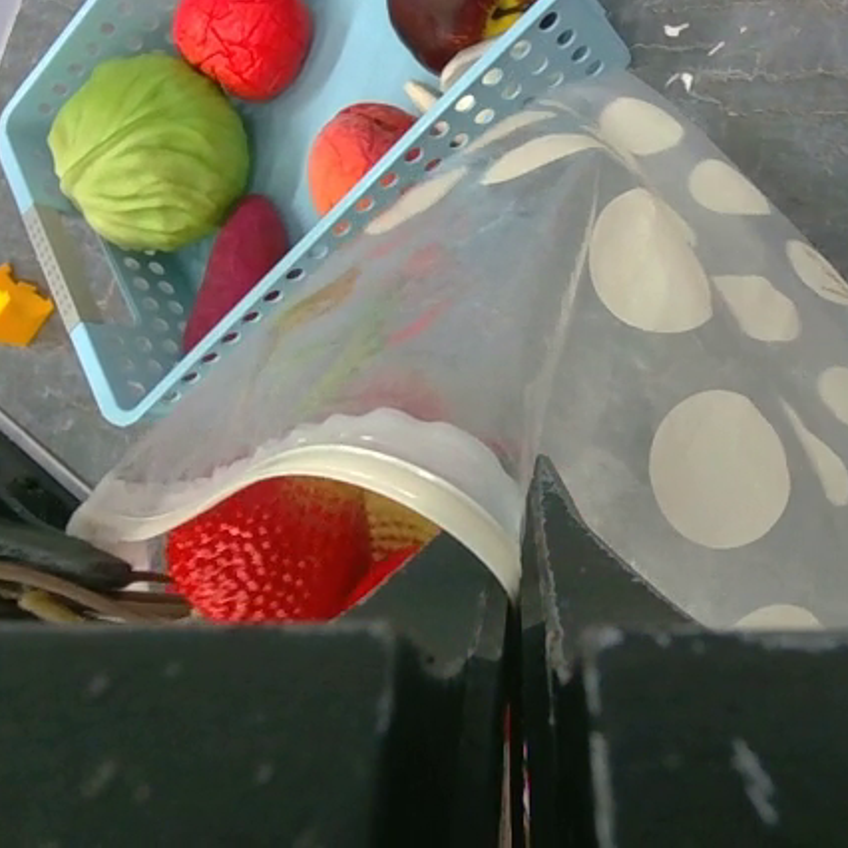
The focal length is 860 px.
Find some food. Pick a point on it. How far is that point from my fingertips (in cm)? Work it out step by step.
Where the fingertips would meet: pixel (518, 470), depth: about 15.0 cm
Food: pixel (148, 140), depth: about 41.9 cm
Forward = object depth - fingertip depth = 41.9 - 15.0 = 26.9 cm
Right of the fingertips: about -18.4 cm
Down from the fingertips: about -13.1 cm
Total distance = sqrt(forward^2 + right^2 + down^2) = sqrt(26.9^2 + (-18.4)^2 + (-13.1)^2) = 35.1 cm
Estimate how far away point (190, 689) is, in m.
0.032
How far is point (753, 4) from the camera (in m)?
0.360
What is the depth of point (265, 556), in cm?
15.5
